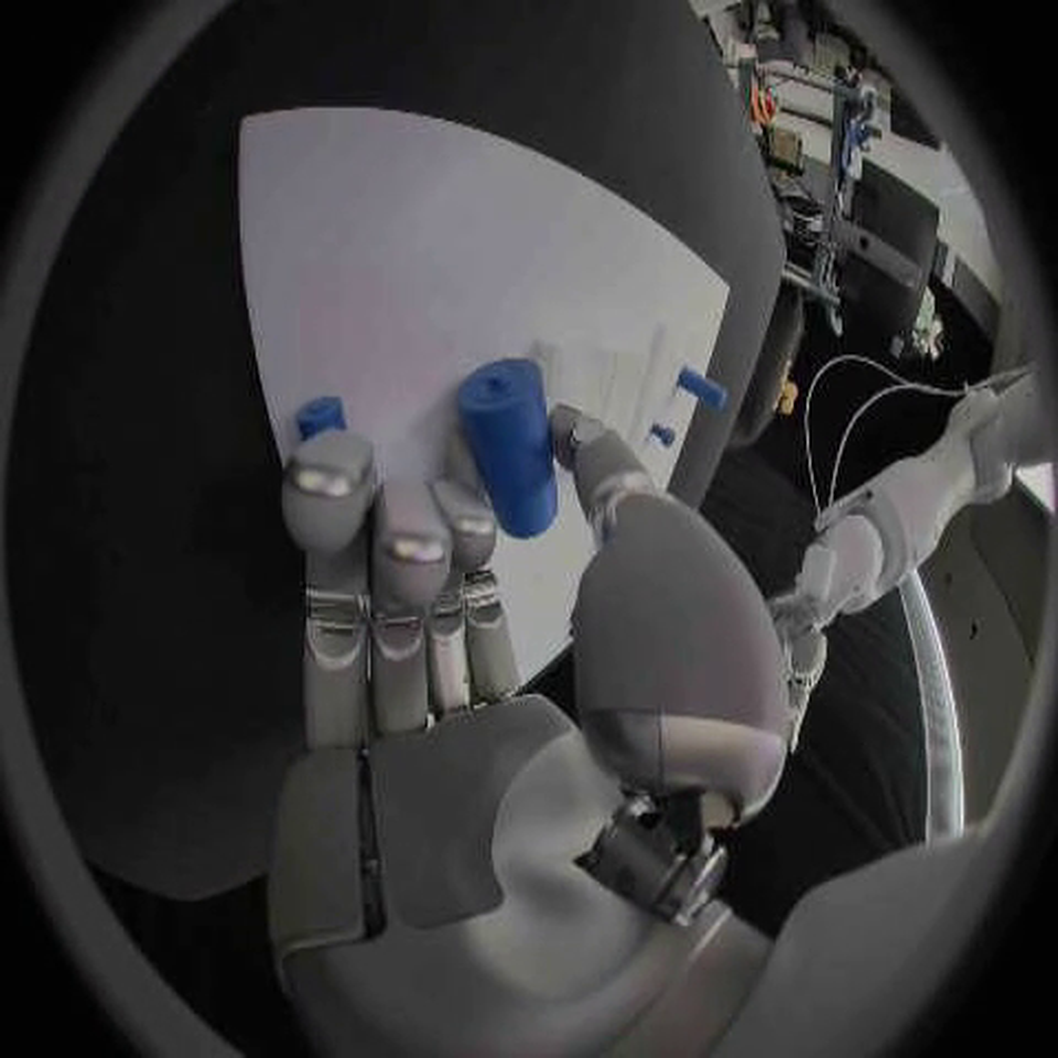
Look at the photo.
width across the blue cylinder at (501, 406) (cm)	3.1
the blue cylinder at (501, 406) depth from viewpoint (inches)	3.9
